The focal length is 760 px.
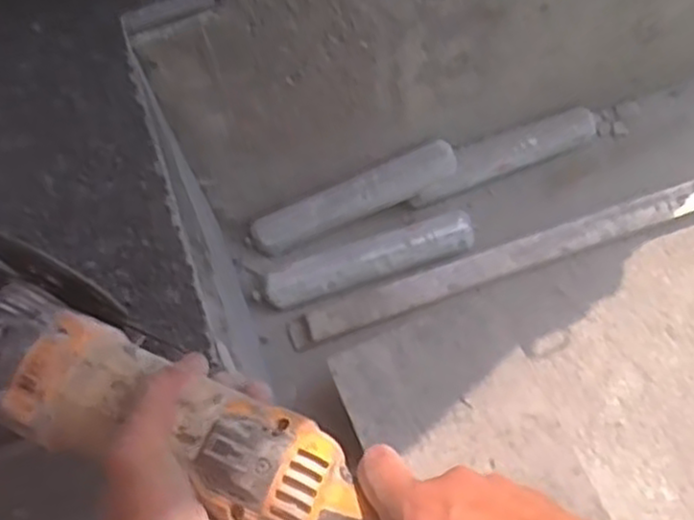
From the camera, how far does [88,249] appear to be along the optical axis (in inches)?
20.56

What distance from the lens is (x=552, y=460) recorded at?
759 mm

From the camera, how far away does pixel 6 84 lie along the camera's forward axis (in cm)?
58.9

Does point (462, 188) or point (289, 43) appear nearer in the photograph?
point (289, 43)

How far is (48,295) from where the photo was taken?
0.45 m

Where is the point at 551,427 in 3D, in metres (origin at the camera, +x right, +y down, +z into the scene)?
(0.210, 0.172, 0.770)

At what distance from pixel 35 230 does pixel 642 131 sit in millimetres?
814

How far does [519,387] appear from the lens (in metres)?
0.79

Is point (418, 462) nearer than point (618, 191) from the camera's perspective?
Yes

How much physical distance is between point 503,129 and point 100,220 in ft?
1.97

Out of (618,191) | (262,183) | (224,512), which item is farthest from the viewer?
(618,191)

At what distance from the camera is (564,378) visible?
2.935 feet

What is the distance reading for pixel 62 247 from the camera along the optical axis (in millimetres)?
522

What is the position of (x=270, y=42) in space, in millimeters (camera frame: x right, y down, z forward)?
(-70, -198, 691)

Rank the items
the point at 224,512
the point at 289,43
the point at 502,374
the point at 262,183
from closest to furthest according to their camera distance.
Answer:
the point at 224,512
the point at 289,43
the point at 502,374
the point at 262,183

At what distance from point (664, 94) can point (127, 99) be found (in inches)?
29.89

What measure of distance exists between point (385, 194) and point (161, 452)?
612 millimetres

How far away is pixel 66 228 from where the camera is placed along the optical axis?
52.8 centimetres

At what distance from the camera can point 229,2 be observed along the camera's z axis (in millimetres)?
635

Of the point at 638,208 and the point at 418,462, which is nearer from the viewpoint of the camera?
the point at 418,462

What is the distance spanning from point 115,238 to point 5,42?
0.681 ft

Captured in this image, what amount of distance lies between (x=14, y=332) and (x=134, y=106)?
21.4 centimetres

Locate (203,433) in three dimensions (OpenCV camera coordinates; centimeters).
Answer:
(-7.2, 8.7, 38.2)
